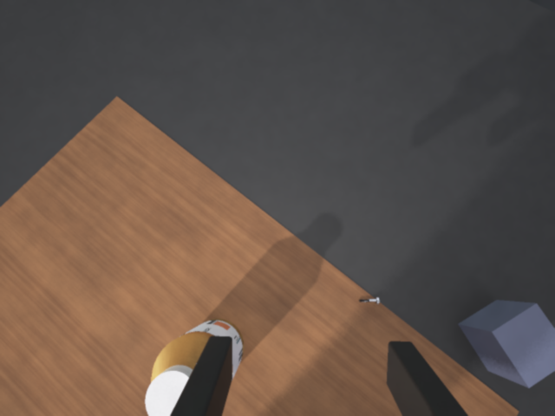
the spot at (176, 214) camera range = 351 mm
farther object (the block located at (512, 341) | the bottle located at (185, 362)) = The block
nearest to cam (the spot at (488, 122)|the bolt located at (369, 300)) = The bolt located at (369, 300)
